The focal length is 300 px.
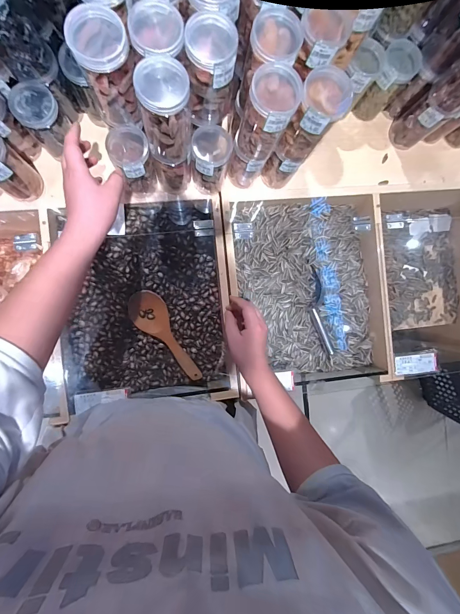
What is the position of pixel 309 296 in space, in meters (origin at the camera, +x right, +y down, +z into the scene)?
(0.180, -0.025, 0.674)

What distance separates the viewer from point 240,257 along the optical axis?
63.6 cm

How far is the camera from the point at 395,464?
5.612 ft

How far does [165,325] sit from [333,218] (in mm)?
442

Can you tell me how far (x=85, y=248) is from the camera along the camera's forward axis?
38.5 cm

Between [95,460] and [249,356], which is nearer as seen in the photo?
[95,460]

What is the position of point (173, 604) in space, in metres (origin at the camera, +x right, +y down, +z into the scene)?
(-0.036, 0.189, 0.189)

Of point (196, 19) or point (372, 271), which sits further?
point (372, 271)

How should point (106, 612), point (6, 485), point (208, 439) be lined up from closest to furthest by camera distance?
point (106, 612)
point (6, 485)
point (208, 439)

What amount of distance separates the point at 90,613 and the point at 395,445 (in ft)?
6.43

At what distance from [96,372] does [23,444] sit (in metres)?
0.29

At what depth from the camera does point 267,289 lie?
63.7cm

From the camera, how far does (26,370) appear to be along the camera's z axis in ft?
1.06

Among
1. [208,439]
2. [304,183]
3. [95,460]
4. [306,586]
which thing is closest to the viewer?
[306,586]

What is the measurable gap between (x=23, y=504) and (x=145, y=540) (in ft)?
0.39

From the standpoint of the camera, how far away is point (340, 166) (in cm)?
63.1

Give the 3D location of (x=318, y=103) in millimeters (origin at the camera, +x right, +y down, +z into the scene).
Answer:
(115, -265, 387)

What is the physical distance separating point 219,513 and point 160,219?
1.704 feet

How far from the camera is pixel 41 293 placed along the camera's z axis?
34.5 cm

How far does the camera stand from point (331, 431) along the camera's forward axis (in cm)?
160.8

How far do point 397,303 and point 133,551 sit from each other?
810 mm

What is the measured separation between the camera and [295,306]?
65.3 centimetres
